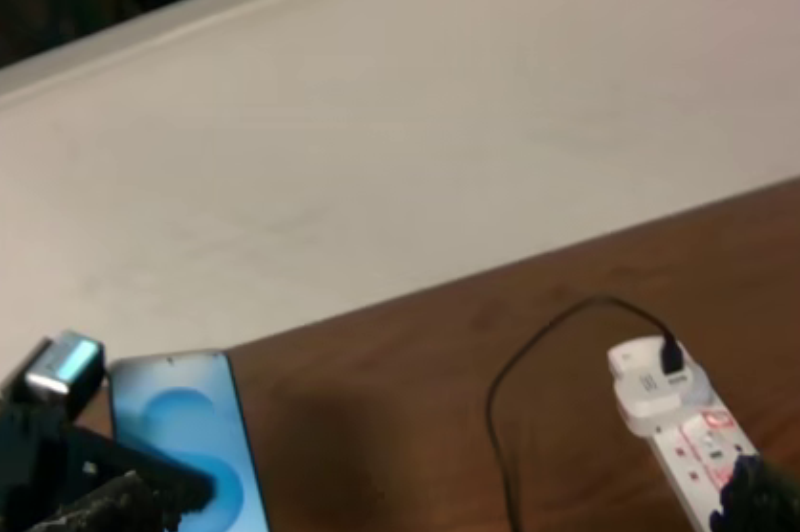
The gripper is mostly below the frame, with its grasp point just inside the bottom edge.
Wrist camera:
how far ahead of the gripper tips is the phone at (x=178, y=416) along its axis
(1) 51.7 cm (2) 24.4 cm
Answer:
(2)
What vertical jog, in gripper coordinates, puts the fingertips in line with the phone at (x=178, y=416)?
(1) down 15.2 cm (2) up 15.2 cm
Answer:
(1)
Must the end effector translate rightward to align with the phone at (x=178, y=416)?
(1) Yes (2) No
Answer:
(2)
